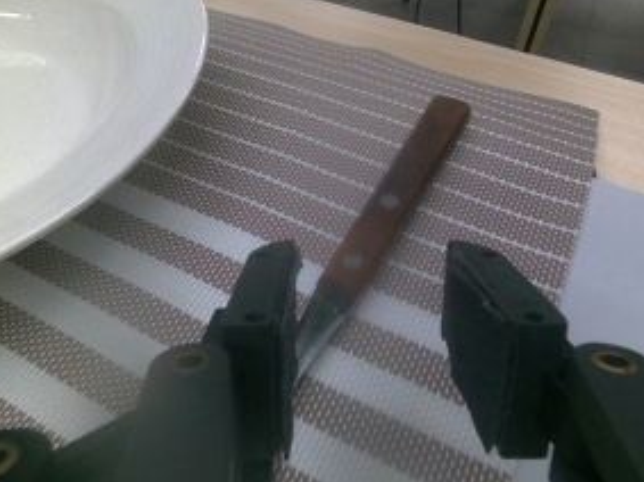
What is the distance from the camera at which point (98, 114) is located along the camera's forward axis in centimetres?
18.4

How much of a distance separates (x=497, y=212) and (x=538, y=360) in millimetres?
106

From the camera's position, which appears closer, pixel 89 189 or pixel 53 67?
pixel 89 189

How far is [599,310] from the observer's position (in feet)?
0.470

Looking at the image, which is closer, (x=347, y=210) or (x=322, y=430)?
(x=322, y=430)

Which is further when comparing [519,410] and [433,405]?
[433,405]

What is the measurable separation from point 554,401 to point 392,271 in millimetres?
88

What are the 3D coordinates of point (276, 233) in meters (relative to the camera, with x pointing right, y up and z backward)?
(-0.015, 0.003, -0.165)

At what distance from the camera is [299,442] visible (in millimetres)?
124

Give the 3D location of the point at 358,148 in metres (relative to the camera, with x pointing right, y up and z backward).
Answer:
(0.014, 0.035, -0.189)

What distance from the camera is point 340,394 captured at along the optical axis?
13.1cm

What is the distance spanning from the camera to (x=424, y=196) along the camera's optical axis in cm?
17.3

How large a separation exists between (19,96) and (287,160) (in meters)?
0.118

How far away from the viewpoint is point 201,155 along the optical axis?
0.620 feet

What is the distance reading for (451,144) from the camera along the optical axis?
0.599 ft

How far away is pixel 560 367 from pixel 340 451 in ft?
0.230

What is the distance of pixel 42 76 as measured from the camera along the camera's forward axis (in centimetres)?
21.1
